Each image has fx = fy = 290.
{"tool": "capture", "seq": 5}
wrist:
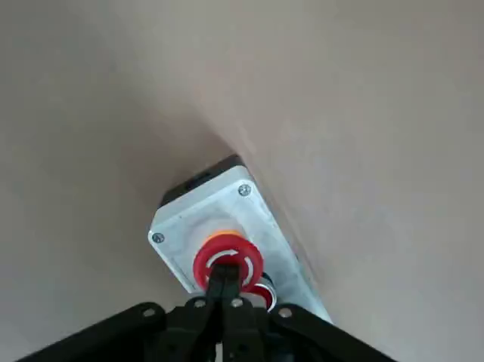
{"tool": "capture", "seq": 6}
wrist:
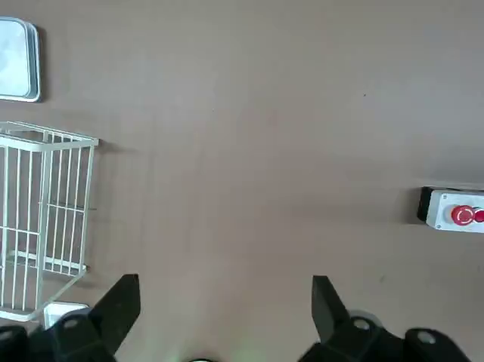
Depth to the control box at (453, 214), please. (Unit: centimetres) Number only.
53
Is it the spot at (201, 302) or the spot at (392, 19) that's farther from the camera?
spot at (201, 302)
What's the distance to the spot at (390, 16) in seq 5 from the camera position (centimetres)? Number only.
21
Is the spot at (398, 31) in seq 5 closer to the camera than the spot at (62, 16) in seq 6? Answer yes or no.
Yes
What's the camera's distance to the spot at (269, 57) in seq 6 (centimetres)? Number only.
57
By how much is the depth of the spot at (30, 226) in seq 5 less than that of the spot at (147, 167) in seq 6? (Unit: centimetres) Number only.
39
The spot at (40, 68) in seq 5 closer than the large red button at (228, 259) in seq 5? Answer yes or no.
No
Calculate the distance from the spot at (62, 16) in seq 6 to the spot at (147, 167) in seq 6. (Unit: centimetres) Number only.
33
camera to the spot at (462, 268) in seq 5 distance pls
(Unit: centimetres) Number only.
29
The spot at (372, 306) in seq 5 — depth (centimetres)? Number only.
29
